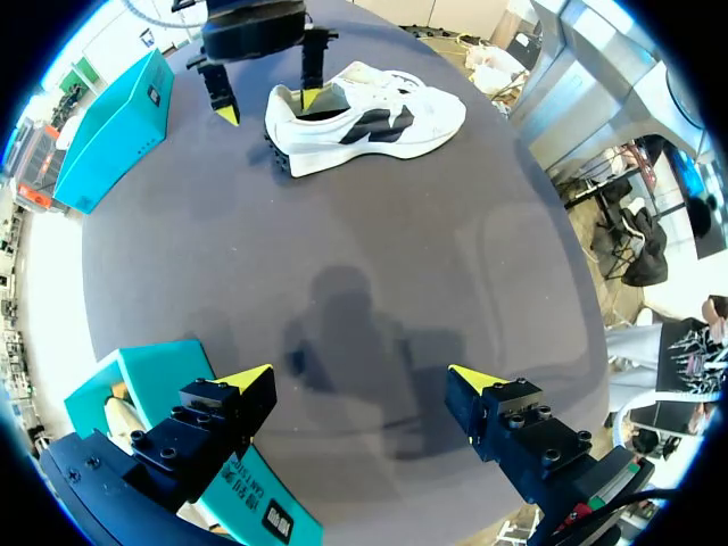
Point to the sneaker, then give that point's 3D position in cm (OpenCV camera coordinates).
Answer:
(364, 114), at (0.2, -18.4, 22.7)

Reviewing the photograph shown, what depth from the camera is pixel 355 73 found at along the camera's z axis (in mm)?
215

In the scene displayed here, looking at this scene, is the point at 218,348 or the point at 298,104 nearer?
the point at 298,104

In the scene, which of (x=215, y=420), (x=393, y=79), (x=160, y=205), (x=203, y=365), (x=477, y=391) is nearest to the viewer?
(x=215, y=420)

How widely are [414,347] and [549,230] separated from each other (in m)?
0.31

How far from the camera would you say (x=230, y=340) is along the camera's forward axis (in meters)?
0.26

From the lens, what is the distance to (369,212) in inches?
11.65

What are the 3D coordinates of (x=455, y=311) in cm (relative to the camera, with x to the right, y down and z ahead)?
(11.7, 4.2, 28.5)

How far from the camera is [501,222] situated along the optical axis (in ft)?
1.01

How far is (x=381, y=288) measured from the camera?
0.930ft

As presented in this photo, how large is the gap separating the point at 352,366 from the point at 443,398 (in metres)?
0.13

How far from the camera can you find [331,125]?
0.757ft

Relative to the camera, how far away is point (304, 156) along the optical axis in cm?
27.3

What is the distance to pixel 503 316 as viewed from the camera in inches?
11.34

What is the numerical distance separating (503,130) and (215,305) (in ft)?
1.85

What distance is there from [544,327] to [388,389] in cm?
25.9

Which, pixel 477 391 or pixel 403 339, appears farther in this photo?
pixel 403 339

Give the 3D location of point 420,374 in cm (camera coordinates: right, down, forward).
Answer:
(7.1, 11.8, 27.2)
